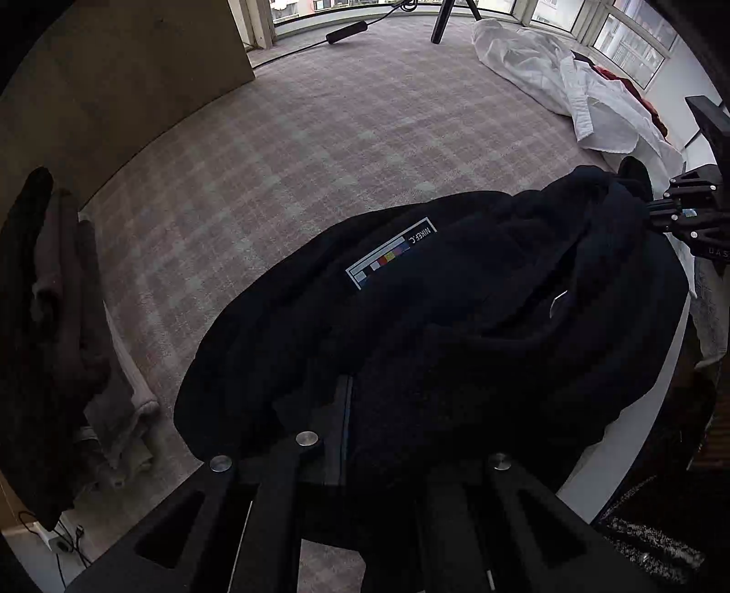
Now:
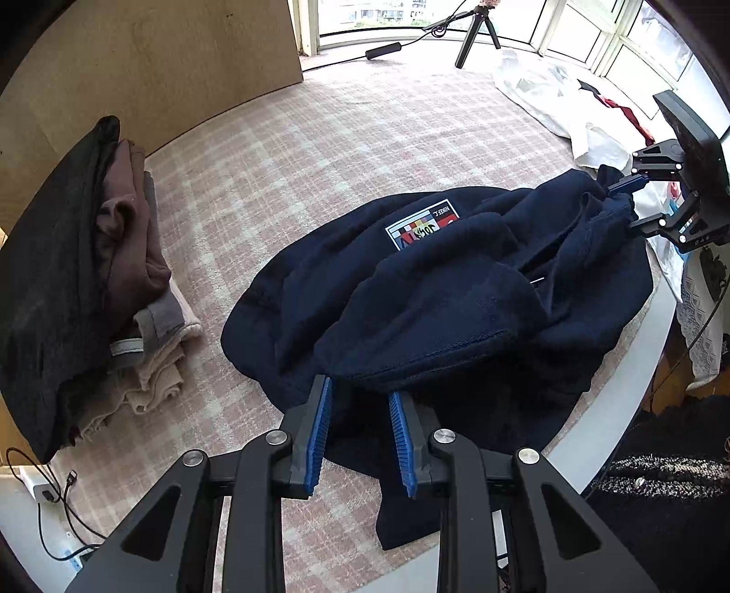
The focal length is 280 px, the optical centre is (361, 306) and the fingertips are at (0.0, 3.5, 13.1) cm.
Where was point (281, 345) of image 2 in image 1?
[234, 422]
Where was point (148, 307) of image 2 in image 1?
[95, 397]
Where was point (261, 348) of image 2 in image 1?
[214, 426]
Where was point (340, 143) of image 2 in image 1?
[292, 151]
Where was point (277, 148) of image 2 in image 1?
[221, 167]
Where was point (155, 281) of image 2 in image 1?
[92, 373]
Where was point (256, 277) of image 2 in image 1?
[203, 341]
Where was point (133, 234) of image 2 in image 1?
[64, 320]
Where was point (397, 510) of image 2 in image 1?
[380, 578]
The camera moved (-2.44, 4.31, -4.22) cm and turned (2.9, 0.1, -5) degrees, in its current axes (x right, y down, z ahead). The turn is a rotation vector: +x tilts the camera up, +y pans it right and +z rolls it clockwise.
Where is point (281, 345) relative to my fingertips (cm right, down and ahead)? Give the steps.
Same point in image 1: (234, 422)
Lens distortion: too large to triangulate
Depth: about 16.8 cm
Right of the camera: about -5.0 cm
Down from the camera: about 2.4 cm
From the fingertips = (right, down, depth) - fingertips = (-5.0, 2.4, 16.8) - (0.0, 3.5, 13.1) = (-5.0, -1.1, 3.7) cm
Between the fingers? no
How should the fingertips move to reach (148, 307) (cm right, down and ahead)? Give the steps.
Same point in image 1: (95, 397)
Lens distortion: too large to triangulate
Depth: about 14.9 cm
Right of the camera: about -14.4 cm
Down from the camera: about 0.1 cm
From the fingertips = (right, down, depth) - fingertips = (-14.4, 0.1, 14.9) - (0.0, 3.5, 13.1) = (-14.4, -3.4, 1.8) cm
Between the fingers? no
